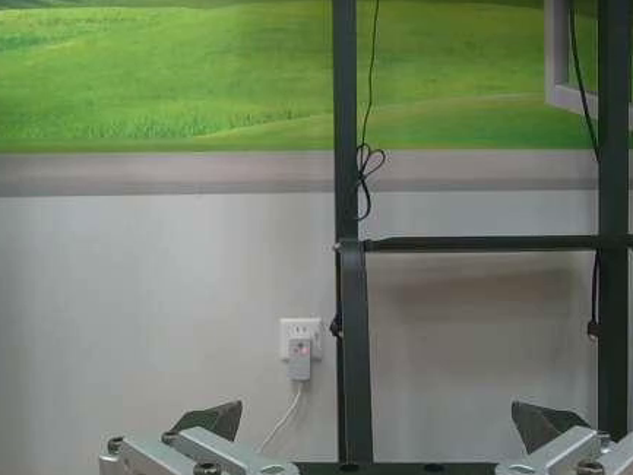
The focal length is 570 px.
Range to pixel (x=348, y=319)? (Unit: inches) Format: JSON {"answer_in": 35.3}
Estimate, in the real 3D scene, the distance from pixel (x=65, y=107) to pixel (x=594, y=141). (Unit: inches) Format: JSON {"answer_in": 41.8}
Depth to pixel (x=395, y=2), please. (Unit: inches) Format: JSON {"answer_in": 46.8}
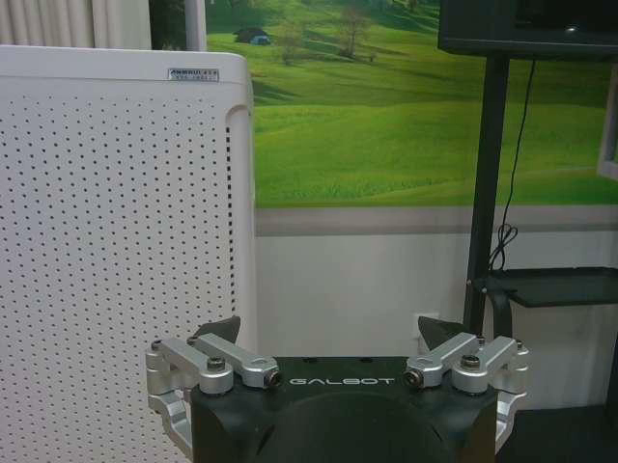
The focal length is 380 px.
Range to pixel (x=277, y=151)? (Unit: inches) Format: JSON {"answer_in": 42.2}
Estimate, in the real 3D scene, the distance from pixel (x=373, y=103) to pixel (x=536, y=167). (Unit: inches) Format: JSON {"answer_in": 21.2}
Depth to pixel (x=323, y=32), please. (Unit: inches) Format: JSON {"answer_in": 40.2}
